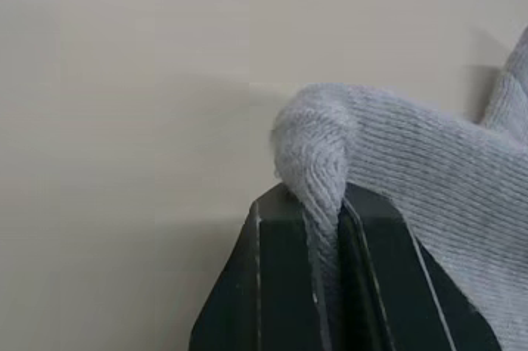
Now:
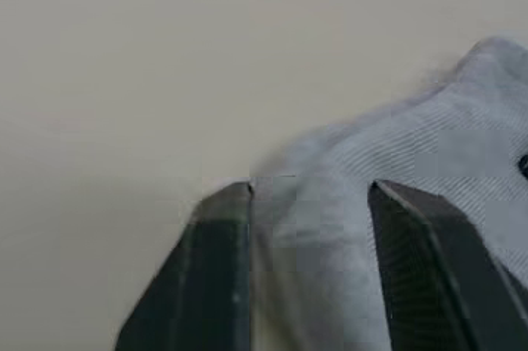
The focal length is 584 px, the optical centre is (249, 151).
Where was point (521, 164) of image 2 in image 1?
moved
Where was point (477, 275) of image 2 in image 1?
on the gripper
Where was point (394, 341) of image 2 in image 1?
on the gripper
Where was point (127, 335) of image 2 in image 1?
on the gripper
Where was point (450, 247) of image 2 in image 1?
on the gripper
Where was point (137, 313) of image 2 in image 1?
on the gripper
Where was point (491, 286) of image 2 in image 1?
on the gripper
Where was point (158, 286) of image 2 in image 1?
on the gripper
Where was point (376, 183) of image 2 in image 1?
on the gripper
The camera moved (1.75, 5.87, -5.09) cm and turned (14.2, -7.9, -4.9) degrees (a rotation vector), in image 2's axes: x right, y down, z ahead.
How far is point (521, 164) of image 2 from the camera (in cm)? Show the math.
Match in image 1: it moved, so can't triangulate
Estimated depth ≈ 19.7 cm
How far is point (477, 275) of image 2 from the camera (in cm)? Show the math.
Match in image 1: it moves with the camera, so can't triangulate
Estimated depth ≈ 6.7 cm
